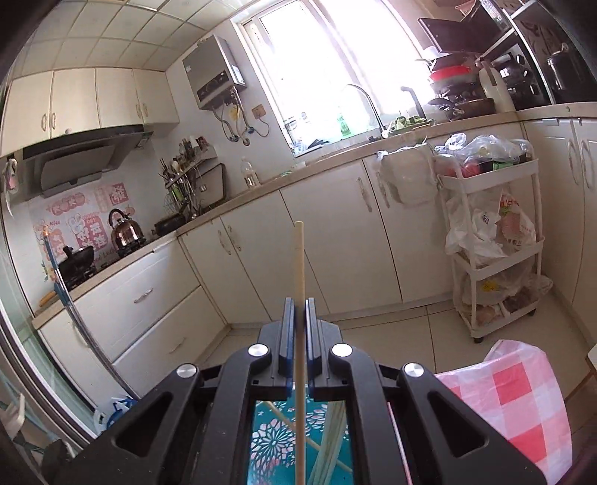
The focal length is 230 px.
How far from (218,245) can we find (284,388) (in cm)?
122.1

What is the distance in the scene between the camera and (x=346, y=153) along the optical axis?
2.662ft

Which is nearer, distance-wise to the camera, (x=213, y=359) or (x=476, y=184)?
(x=476, y=184)

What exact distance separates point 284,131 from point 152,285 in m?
1.237

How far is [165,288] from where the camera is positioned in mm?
1121

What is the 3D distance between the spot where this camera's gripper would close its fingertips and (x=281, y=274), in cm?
102.5

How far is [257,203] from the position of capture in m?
1.027

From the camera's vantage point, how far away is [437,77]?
0.715 metres

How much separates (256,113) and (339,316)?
1.397 metres

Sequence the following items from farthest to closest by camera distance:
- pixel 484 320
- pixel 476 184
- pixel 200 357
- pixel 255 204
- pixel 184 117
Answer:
pixel 184 117 → pixel 200 357 → pixel 255 204 → pixel 484 320 → pixel 476 184

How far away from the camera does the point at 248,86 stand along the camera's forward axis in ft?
4.226

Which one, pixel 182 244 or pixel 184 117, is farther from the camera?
pixel 184 117

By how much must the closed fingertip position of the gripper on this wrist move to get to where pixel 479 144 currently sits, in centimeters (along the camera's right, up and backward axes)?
(49.2, 32.6, -30.8)

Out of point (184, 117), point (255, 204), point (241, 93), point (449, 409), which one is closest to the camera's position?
point (449, 409)

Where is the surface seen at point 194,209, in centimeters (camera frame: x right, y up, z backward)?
(-79.1, 30.7, -157.9)

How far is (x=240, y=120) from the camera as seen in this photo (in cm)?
139.6

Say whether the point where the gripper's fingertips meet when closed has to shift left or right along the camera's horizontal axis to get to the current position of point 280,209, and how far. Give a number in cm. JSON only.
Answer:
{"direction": "left", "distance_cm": 8.6}

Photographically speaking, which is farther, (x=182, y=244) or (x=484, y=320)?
(x=182, y=244)

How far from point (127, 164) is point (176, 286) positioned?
3.949ft

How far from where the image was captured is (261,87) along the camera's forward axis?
127.9cm

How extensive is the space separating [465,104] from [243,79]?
4.602 ft

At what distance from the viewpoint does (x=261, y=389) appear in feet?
0.217

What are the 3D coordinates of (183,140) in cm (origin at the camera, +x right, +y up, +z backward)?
(-94.4, 88.7, -154.0)

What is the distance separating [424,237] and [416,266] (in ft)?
0.453

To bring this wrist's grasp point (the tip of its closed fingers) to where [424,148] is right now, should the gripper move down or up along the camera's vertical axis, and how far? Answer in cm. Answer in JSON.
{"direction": "up", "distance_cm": 35.2}

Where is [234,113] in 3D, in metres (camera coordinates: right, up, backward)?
(-0.467, 0.969, -1.383)

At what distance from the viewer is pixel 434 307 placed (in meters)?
0.947
